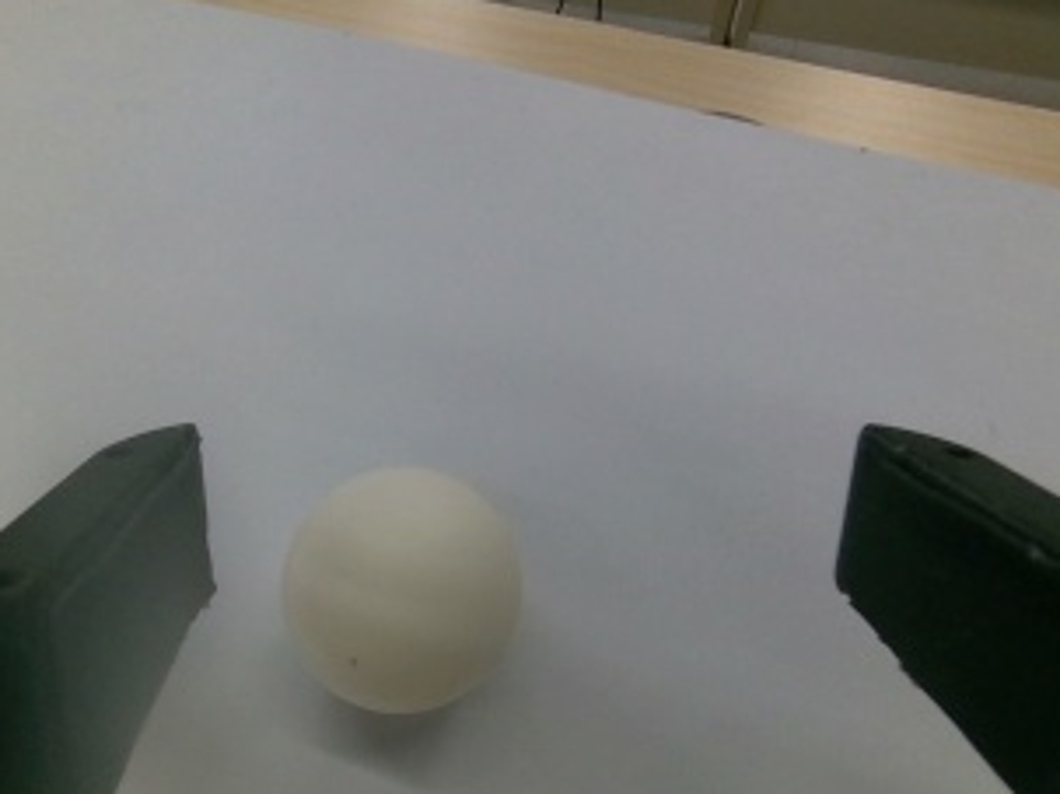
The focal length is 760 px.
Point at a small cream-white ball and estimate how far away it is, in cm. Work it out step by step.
Location: (404, 585)
Opposite edges: (402, 466), (402, 715)
Size in the image = 715 - 466 = 249 px
True size ≈ 3.9 cm
Depth = focal length × true size / size in the image = 760 × 3.9 / 249 = 11.9 cm
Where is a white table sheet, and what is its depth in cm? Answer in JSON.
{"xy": [554, 257], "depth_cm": 21.8}
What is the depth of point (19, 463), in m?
0.172
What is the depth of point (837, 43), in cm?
124.8
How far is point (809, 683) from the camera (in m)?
0.139
